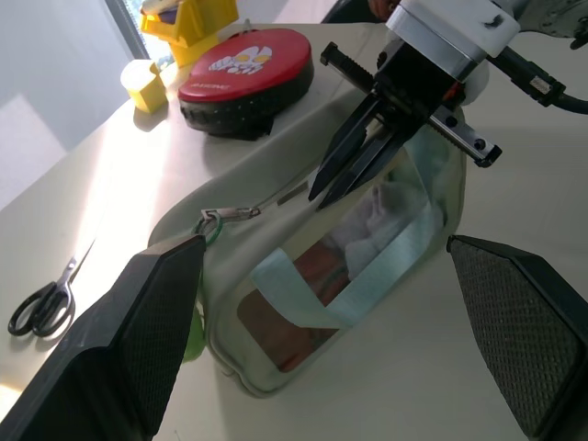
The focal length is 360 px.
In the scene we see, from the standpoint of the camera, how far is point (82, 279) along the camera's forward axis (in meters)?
0.405

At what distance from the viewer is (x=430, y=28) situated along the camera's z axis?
0.172 m

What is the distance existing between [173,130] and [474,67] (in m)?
0.503

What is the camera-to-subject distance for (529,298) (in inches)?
2.70

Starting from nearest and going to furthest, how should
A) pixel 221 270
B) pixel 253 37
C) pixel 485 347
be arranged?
pixel 485 347, pixel 221 270, pixel 253 37

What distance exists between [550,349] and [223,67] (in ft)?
1.836

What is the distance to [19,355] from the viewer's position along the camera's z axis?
35.3 cm

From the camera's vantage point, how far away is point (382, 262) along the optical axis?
0.843 ft

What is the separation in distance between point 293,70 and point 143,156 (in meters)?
0.258

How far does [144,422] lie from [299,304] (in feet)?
0.507

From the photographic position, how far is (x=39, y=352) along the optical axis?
352 mm

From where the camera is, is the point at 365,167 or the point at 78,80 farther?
the point at 78,80

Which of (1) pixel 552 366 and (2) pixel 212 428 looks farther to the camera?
(2) pixel 212 428

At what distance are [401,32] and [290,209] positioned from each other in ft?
0.354

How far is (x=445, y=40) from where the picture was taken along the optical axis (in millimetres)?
171

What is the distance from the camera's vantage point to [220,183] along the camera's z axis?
228 millimetres

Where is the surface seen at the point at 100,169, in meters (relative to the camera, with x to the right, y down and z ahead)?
(-0.295, -0.080, 0.549)

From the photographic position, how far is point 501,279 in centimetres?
7.7

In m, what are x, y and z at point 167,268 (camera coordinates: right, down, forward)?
(-0.026, 0.010, 0.074)

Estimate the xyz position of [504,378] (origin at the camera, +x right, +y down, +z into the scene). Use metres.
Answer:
(0.044, 0.033, 0.075)

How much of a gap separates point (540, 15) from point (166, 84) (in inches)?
25.43

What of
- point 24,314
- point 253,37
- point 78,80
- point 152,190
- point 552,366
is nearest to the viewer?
point 552,366

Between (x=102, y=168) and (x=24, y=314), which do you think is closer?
(x=24, y=314)
